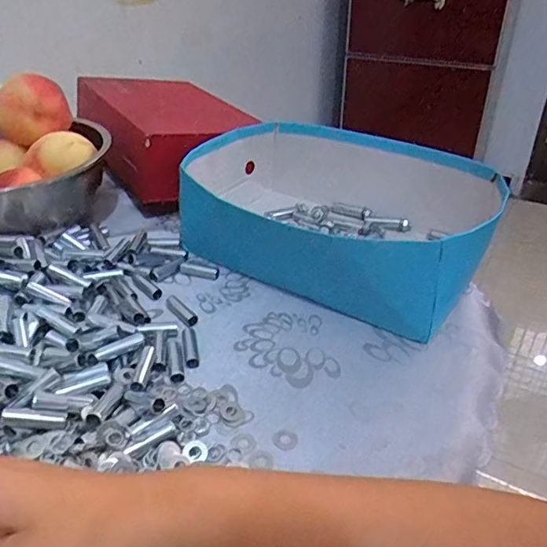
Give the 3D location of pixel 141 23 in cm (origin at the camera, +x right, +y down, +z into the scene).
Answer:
(-29.9, -56.3, 117.7)

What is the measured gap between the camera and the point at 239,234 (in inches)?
19.38

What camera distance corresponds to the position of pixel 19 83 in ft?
1.86

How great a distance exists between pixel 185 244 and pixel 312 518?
0.37 meters

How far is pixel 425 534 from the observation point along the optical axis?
0.814 feet

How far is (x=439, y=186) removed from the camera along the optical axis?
1.892 ft

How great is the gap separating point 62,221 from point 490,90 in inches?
76.17

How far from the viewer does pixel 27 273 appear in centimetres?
46.8

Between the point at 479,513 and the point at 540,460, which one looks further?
the point at 540,460

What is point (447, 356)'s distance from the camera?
1.434 feet

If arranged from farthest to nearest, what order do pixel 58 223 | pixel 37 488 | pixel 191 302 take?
pixel 58 223
pixel 191 302
pixel 37 488

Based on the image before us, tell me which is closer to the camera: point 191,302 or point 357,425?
point 357,425

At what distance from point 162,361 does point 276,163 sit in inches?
12.80

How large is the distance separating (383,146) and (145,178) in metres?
0.28

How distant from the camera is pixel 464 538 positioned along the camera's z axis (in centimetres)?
24.7

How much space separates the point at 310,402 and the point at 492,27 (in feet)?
6.17

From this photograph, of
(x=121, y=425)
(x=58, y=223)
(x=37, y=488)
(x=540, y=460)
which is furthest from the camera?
(x=540, y=460)

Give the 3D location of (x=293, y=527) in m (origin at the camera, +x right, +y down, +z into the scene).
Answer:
(0.009, 0.117, 0.239)

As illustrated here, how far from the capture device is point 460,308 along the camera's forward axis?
48.8 cm

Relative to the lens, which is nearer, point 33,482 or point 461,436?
point 33,482

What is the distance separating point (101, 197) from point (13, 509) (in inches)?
19.99

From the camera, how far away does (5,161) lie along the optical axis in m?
0.60

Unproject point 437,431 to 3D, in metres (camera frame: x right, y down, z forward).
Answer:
(0.116, 0.113, 0.371)
